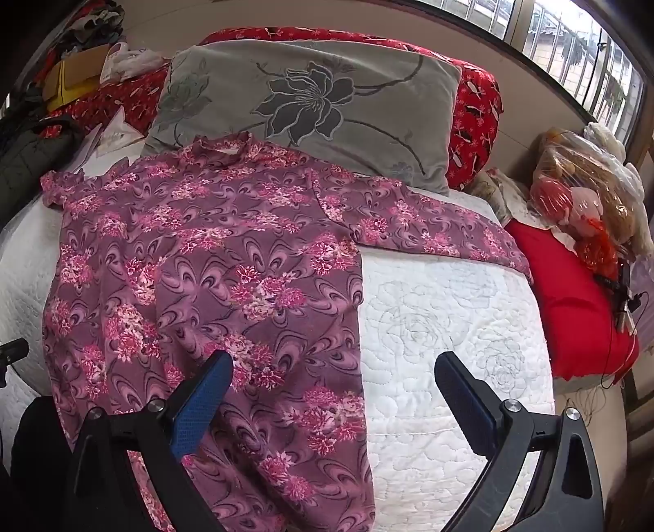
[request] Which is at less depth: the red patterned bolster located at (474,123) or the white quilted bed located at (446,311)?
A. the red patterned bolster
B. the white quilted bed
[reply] B.
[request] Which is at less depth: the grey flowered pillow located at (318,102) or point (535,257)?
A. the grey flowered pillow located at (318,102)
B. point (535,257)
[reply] A.
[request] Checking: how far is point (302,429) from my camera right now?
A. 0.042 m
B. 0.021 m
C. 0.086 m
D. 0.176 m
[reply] D.
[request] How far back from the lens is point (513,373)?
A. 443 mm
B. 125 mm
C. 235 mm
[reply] C.
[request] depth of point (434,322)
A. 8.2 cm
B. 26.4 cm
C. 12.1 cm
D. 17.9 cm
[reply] B.
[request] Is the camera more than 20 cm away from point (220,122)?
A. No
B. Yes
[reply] B.
